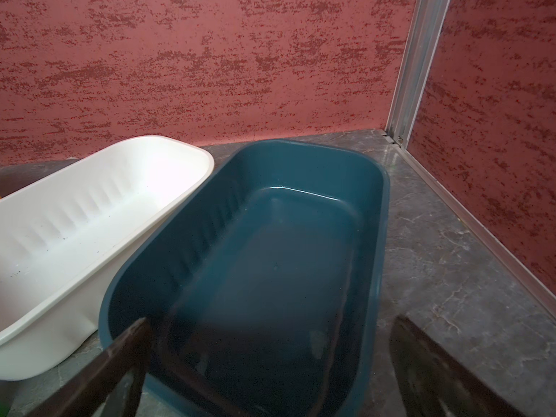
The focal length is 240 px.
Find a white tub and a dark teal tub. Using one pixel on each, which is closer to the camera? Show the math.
White tub: pixel (23, 266), depth ≈ 24.7 cm
Dark teal tub: pixel (251, 281), depth ≈ 22.3 cm
Comparison: 22.3 < 24.7
Answer: dark teal tub
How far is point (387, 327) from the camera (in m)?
0.191
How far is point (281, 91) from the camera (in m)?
0.427
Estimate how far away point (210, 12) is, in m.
0.351
